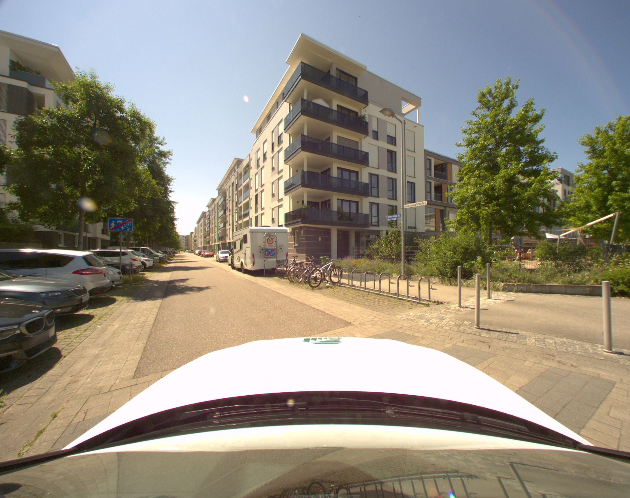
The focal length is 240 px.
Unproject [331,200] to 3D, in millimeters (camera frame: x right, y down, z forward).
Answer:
(1093, -4161, 21006)

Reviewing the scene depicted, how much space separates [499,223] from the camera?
11.1m

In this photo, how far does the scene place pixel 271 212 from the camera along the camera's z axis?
2602 cm

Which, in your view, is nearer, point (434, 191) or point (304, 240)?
point (304, 240)

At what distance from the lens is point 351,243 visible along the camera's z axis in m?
23.8

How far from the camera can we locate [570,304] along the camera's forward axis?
17.9ft

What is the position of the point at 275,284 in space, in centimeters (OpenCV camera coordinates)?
(-175, 149, 953)

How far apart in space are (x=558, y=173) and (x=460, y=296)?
858cm

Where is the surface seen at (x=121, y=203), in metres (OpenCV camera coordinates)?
(-11.29, -2.48, 13.44)

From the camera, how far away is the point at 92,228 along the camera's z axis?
28.4m

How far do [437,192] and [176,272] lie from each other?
31360 millimetres

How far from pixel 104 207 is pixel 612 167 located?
2833 centimetres

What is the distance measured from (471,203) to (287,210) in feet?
48.8

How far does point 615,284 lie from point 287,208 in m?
19.8

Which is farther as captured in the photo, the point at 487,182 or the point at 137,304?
the point at 487,182

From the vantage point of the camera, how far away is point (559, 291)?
23.2 feet

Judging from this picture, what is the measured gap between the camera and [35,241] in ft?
58.0

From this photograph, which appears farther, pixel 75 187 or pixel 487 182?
pixel 75 187

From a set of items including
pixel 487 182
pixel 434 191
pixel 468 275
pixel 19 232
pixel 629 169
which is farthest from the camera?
pixel 434 191

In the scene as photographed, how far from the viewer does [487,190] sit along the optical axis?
10.3 m

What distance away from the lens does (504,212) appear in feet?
32.3

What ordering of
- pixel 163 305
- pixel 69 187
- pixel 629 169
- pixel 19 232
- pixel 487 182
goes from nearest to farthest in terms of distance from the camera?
1. pixel 163 305
2. pixel 487 182
3. pixel 69 187
4. pixel 629 169
5. pixel 19 232

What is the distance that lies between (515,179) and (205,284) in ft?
49.5
